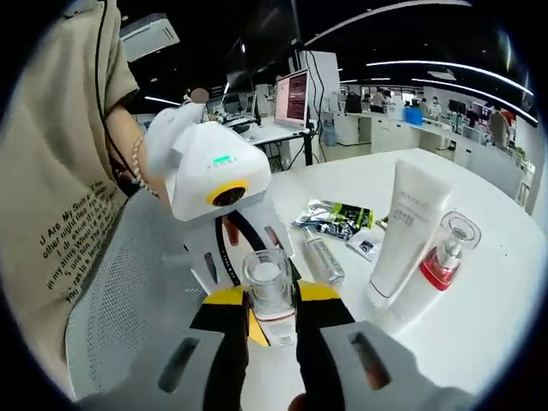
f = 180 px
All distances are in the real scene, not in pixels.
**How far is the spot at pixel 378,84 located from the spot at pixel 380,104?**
1.57 metres

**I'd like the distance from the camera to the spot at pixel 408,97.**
3.16 metres

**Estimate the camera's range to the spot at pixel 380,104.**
2.93 metres

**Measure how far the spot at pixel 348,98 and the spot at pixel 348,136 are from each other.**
0.78 metres

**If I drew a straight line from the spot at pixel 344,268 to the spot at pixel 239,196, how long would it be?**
0.23 metres

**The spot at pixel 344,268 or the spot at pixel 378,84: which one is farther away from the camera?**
The spot at pixel 378,84

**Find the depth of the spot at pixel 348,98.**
2.83 metres

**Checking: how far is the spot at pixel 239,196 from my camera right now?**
0.11 metres

